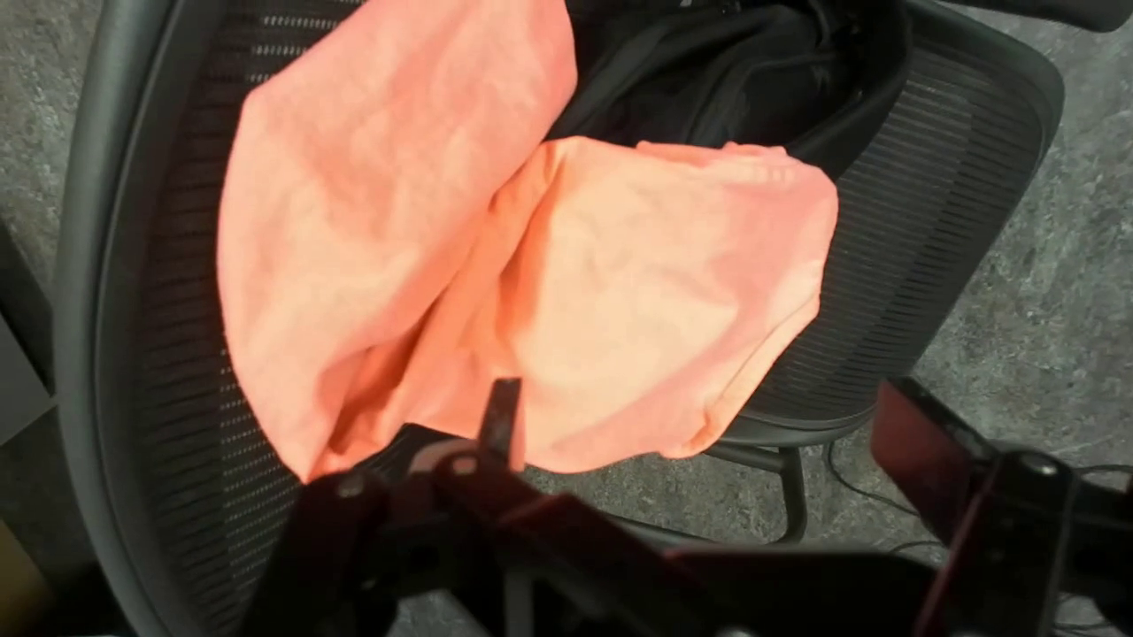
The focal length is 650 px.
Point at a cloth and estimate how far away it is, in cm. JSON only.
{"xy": [454, 255], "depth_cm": 25.4}
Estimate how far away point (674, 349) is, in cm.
31.3
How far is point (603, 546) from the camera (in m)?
0.088
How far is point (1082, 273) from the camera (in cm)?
115.6
